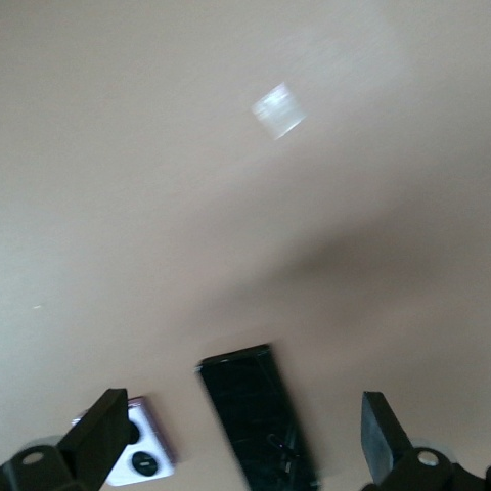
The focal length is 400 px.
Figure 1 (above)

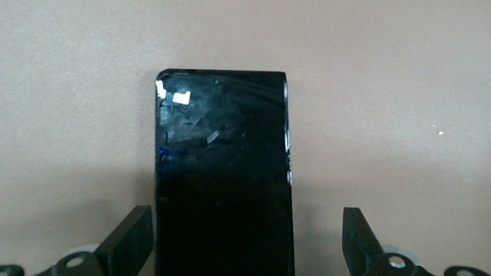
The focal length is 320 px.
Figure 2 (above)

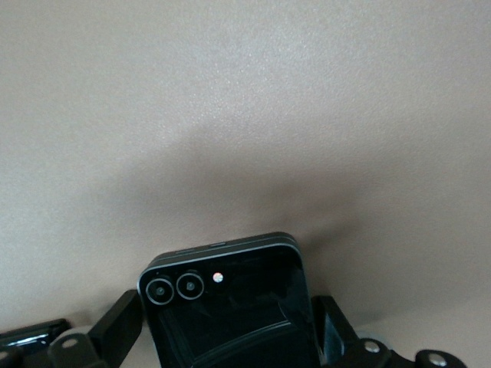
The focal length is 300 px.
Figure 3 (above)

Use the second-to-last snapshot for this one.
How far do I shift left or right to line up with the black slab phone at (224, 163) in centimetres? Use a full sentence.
Measured left/right from the fingertips, the black slab phone at (224, 163) sits 1.1 cm to the left.
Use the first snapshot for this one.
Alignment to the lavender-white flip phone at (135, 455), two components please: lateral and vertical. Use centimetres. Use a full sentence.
The sideways and vertical offset from the gripper's axis to the lavender-white flip phone at (135, 455) is 12.3 cm to the left and 15.8 cm down.
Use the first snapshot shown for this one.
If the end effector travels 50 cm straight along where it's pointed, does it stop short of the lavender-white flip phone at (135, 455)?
no
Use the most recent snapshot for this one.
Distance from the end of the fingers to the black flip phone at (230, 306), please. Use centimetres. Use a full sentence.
From the end effector fingertips to the black flip phone at (230, 306) it is 4.3 cm.
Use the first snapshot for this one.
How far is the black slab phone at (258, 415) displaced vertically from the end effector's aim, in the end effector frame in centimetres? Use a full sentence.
In the wrist view, the vertical jog that puts the tool tip in line with the black slab phone at (258, 415) is 10.4 cm down.
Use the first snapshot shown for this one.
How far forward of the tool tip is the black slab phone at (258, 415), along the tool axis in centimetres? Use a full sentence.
Along the gripper's pointing direction, the black slab phone at (258, 415) lies ahead of the fingertips by 18.3 cm.
